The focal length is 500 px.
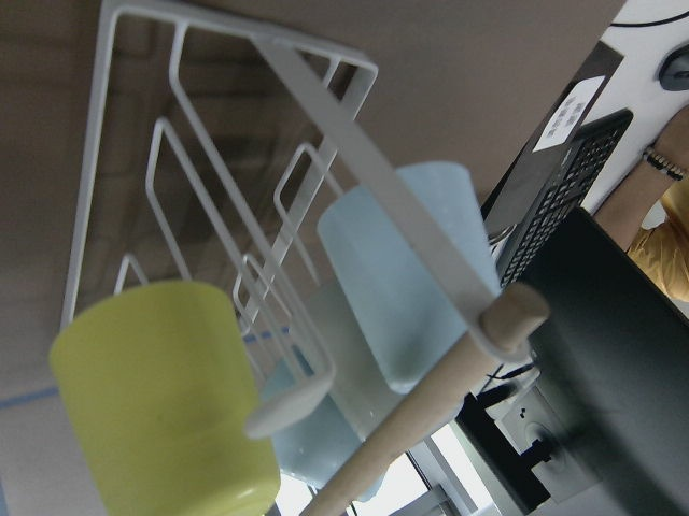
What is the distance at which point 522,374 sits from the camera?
63.0 cm

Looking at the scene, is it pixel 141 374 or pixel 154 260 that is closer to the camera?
pixel 141 374

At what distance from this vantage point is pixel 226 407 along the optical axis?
17.1cm

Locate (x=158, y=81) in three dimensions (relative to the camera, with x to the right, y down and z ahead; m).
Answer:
(-0.081, -0.076, 0.217)

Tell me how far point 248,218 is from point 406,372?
0.086 meters

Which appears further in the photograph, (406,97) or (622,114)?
(622,114)

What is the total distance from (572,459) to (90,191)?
59.0 cm

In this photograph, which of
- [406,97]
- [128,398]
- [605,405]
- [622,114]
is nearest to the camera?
[128,398]

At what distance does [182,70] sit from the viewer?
0.718ft

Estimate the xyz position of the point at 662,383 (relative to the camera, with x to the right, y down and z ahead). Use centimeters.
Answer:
(29.4, 11.8, 46.1)

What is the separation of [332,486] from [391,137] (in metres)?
0.215

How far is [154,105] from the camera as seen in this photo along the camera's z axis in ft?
0.736

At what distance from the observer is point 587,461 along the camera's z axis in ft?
1.858

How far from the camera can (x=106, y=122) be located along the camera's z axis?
0.717ft

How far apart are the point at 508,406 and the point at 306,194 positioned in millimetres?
500

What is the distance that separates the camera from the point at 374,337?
20.9 cm

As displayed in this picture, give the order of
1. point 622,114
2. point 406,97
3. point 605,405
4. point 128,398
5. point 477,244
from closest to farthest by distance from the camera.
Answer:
1. point 128,398
2. point 477,244
3. point 406,97
4. point 605,405
5. point 622,114

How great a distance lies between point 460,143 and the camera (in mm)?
373

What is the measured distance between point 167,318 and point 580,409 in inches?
20.46

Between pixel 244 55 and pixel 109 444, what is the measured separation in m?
0.171

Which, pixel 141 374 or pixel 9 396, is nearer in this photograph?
pixel 141 374

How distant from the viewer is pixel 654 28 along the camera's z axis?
58.3 cm

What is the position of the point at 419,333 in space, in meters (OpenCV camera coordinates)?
(0.029, 0.030, 0.194)
